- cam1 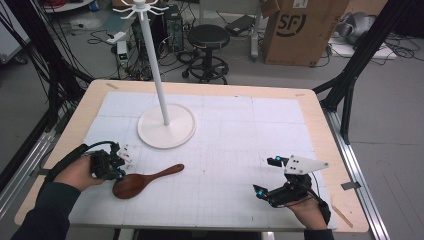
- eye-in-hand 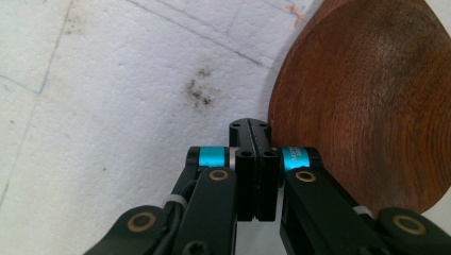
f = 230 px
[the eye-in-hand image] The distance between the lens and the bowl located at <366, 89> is 8.5 cm.
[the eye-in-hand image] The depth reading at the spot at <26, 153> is 12.4 cm.
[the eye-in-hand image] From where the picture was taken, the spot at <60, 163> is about 12.3 cm away.
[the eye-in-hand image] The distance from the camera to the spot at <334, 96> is 8.6 cm.
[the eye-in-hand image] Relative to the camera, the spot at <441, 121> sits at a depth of 9.8 cm.
